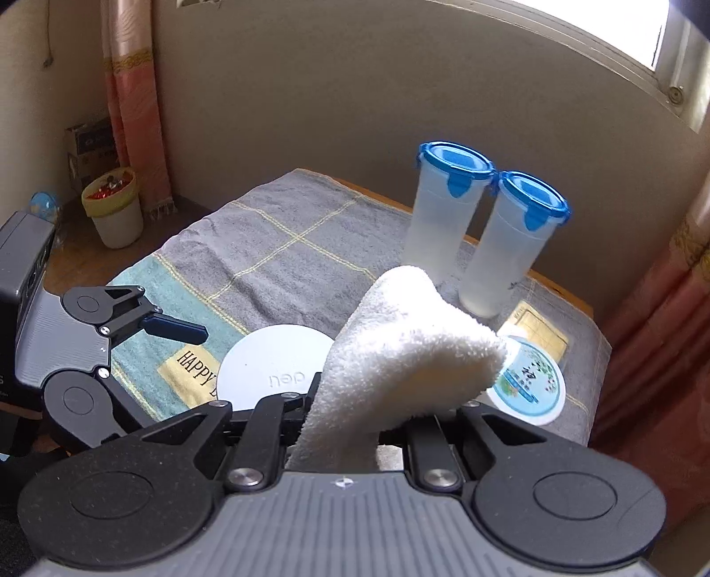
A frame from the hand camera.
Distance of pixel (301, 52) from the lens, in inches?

24.6 in.

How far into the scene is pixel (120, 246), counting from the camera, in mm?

1169 mm.

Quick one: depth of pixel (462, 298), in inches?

15.4 in.

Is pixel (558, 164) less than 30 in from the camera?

Yes.

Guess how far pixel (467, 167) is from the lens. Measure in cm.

28.4 cm.

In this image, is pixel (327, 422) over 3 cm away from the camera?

Yes.

